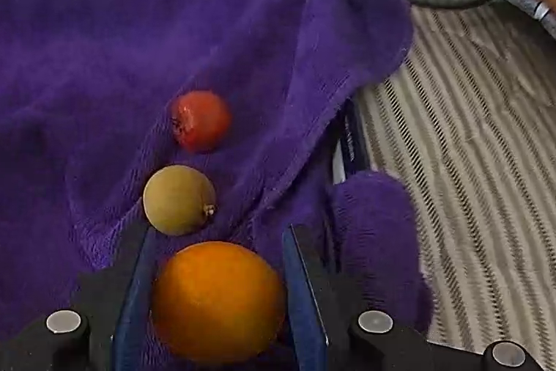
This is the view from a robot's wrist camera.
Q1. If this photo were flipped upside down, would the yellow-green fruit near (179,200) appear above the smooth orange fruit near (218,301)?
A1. No.

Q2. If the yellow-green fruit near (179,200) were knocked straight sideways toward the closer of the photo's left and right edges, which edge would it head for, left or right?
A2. Left.

